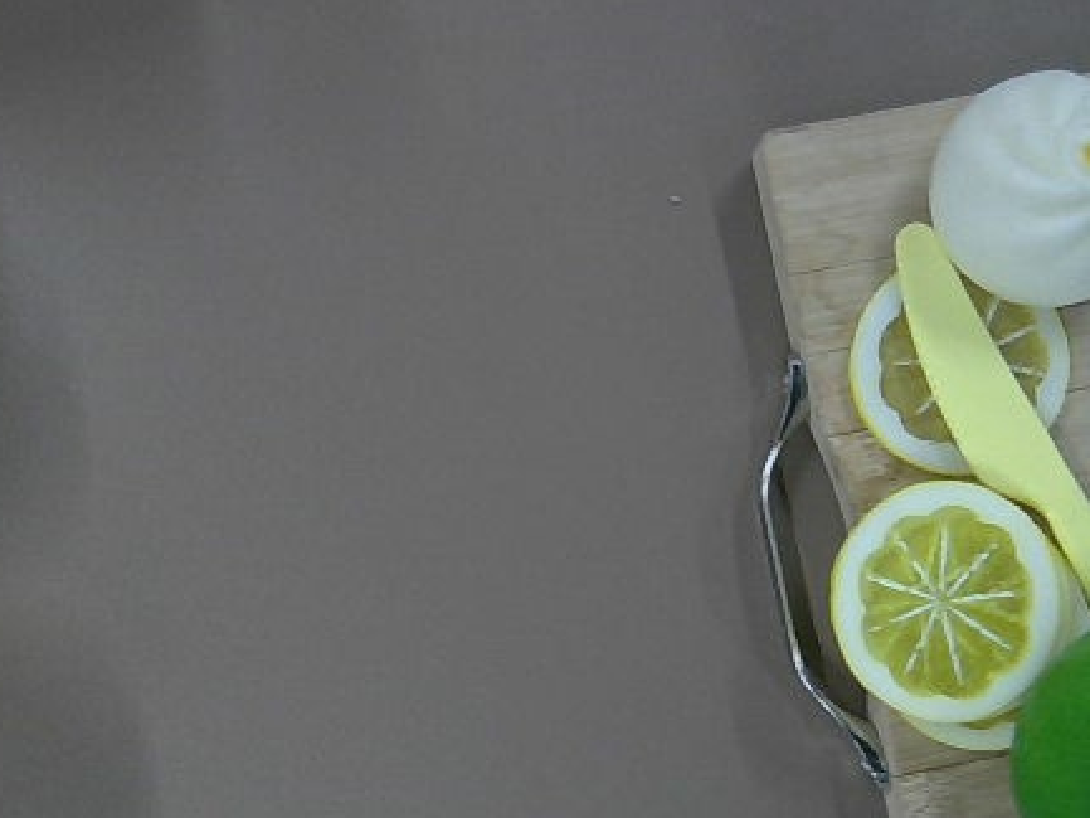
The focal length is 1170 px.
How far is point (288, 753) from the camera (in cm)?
31.5
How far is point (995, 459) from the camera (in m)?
0.303
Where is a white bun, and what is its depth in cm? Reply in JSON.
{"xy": [1045, 190], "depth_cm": 28.1}
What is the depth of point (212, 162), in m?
0.332
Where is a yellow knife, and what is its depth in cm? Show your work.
Position in the image: (1025, 469)
Edges: (975, 477), (1049, 432)
Apparent span = √((1049 − 975)² + (477 − 432)²) = 87 px
Physical span ≈ 2.3 cm
Depth = focal length × physical span ÷ apparent span = 1170 × 2.3 ÷ 87 = 30.9 cm
